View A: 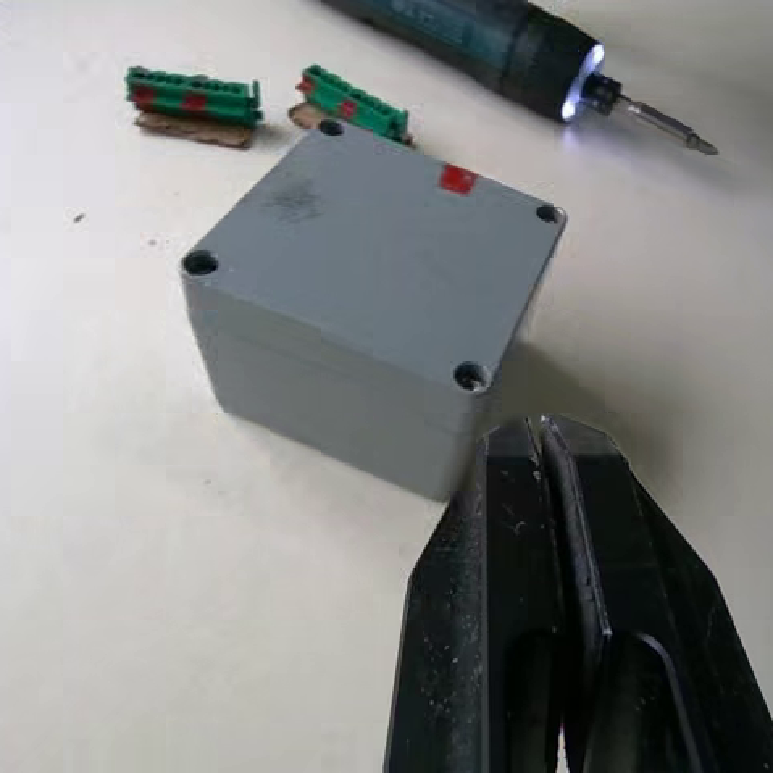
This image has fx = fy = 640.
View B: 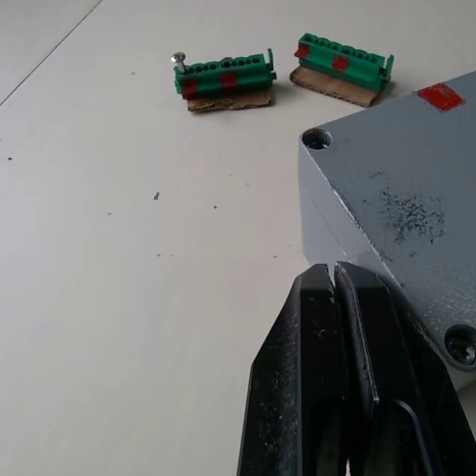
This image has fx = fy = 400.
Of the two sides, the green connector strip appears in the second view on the right.
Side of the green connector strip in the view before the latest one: left.
